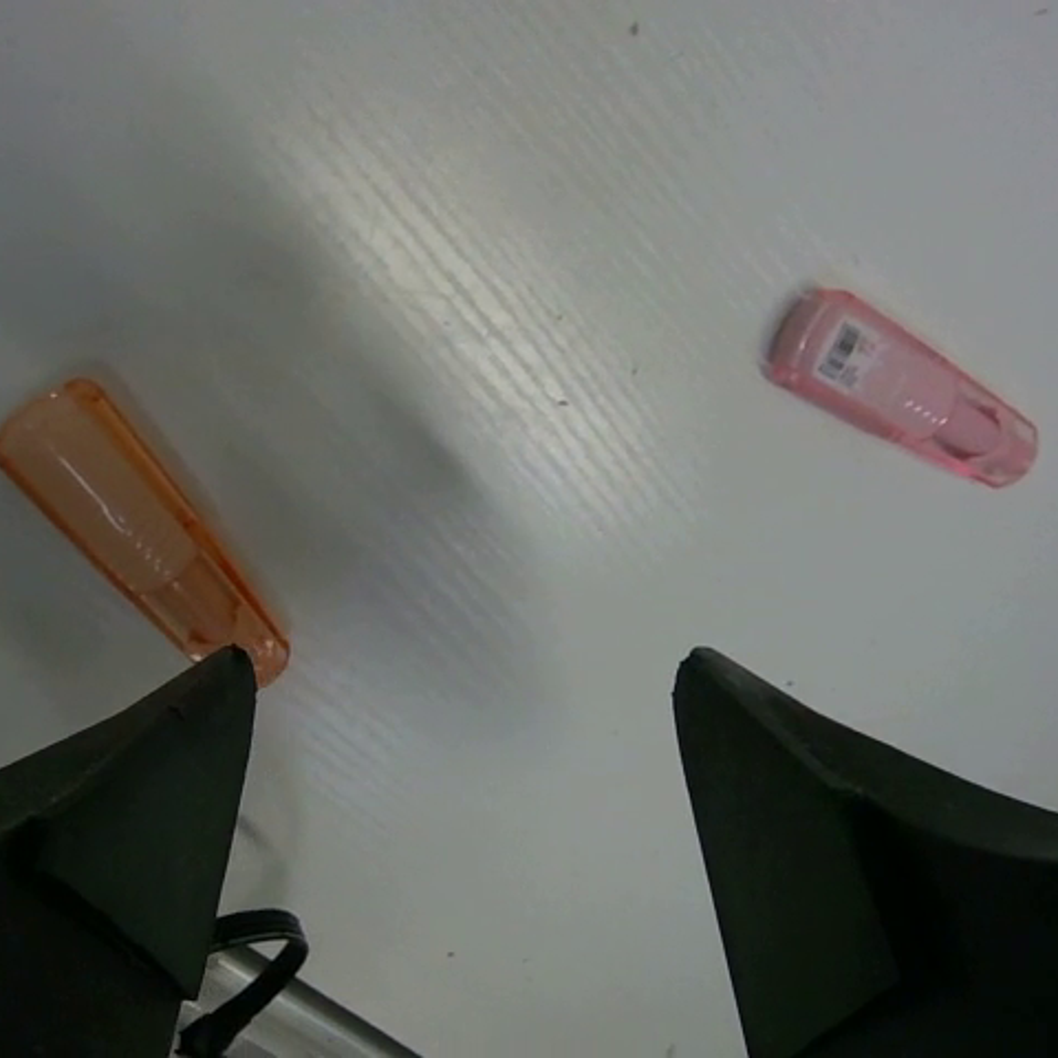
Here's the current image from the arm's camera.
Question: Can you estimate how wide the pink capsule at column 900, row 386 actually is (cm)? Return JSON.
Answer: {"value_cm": 2.6}

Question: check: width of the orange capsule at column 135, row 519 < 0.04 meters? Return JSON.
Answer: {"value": true}

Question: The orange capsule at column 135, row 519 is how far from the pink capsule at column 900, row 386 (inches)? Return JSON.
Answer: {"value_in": 7.5}

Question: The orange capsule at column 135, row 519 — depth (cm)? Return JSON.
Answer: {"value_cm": 19.5}

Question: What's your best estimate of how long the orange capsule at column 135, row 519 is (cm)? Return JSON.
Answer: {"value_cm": 8.4}

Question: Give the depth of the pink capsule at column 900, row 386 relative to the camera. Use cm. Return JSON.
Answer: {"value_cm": 22.2}

